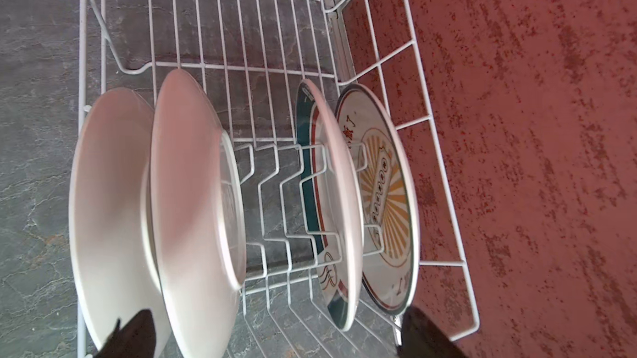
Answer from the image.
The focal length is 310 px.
| side shift to align with the sunburst plate near [387, 195] | Right 10.7 centimeters. |
| the sunburst plate near [387, 195] approach-axis distance ahead of gripper | 17.4 centimeters. |
